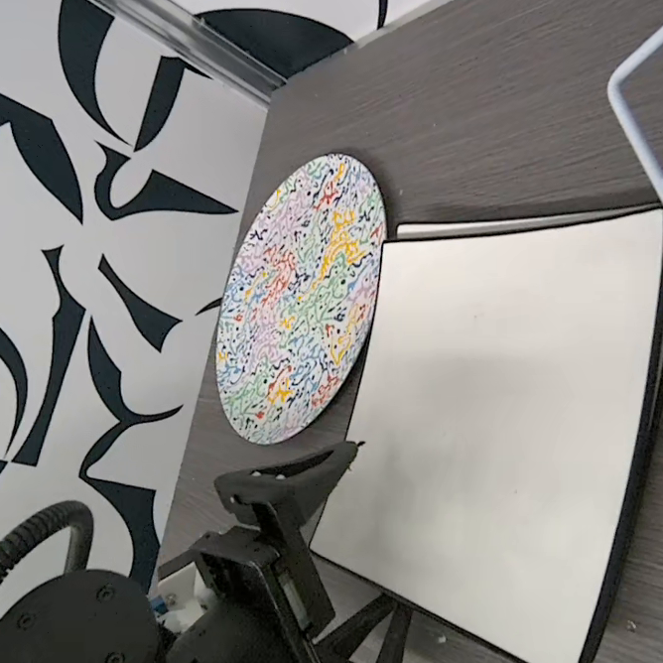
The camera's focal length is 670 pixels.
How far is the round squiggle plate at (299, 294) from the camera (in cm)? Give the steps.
Actual size ≈ 25.2 cm
Edge pixels: (253, 440), (348, 156)
Size in the image = √((348 − 253)² + (440 − 156)²) = 299 px
Distance from the camera = focal length × actual size / size in the image = 670 × 25.2 / 299 = 56.5 cm
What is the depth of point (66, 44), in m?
0.691
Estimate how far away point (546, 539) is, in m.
0.324
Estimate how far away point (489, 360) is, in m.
0.385
